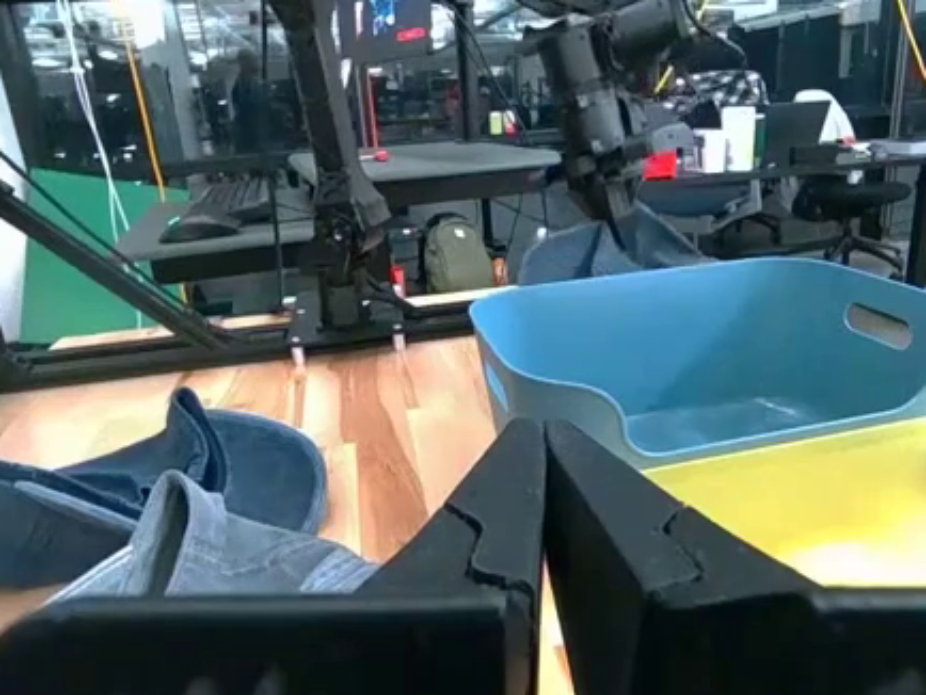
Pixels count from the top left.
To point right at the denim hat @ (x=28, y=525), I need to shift 10.4 inches left and 7.2 inches down.
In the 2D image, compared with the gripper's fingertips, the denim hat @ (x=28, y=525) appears lower.
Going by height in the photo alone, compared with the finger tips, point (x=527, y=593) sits lower.
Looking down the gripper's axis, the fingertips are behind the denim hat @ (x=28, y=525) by 8.8 inches.
